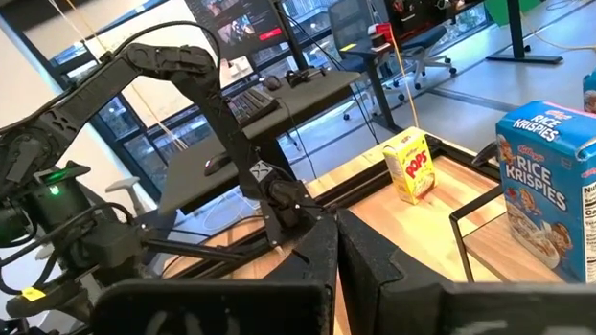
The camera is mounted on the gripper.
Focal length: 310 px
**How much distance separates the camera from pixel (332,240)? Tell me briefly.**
It's about 3.1 inches away.

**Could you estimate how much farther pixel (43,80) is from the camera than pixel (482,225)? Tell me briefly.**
Approximately 106.3 inches.

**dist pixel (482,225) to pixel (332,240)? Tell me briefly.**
My estimate is 11.5 inches.

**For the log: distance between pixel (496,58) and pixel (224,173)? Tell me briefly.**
Estimated: 126.3 inches.

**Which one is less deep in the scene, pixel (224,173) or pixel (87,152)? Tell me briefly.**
Pixel (224,173) is closer to the camera.

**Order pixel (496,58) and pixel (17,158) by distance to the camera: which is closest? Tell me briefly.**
Looks like pixel (17,158).

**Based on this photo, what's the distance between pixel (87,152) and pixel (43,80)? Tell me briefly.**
Around 31.0 inches.

